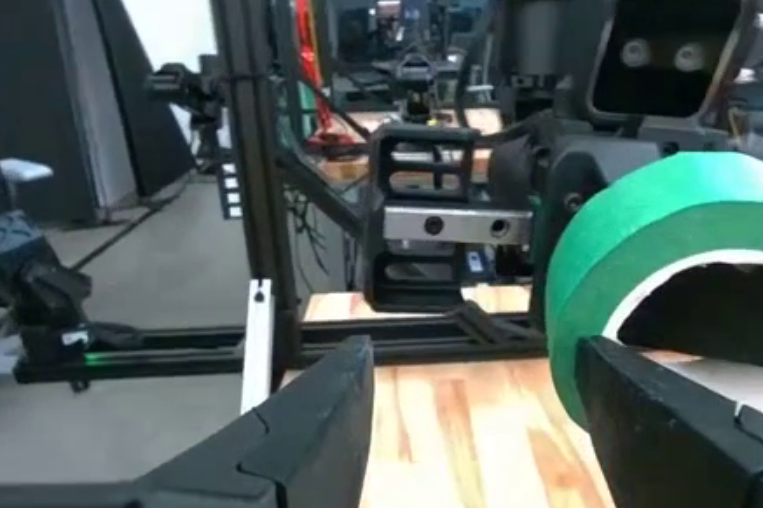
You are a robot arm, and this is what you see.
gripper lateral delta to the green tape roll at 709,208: right: 1.4in
